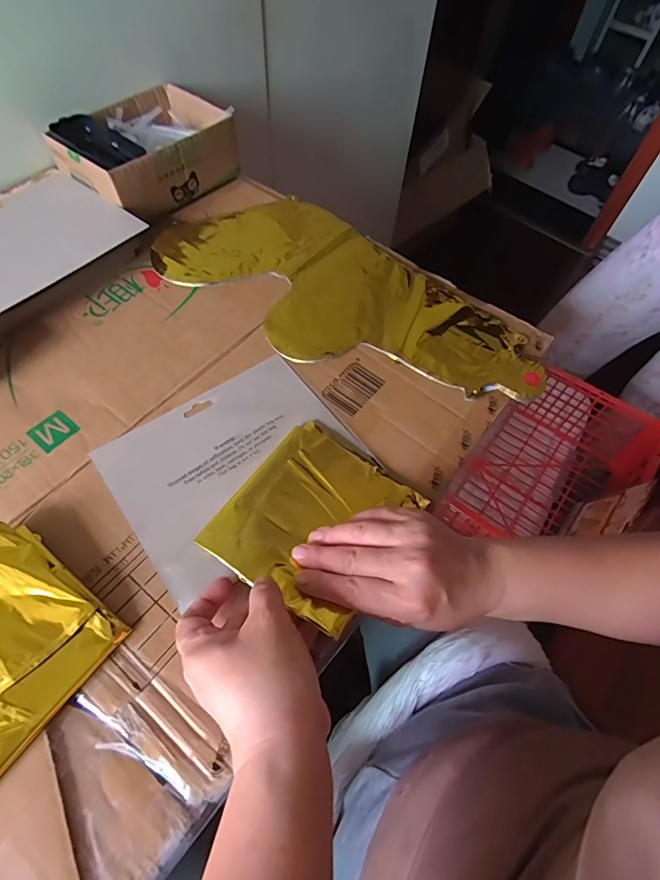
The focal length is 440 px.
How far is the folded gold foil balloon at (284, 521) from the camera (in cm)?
35.1
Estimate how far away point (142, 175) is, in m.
0.515
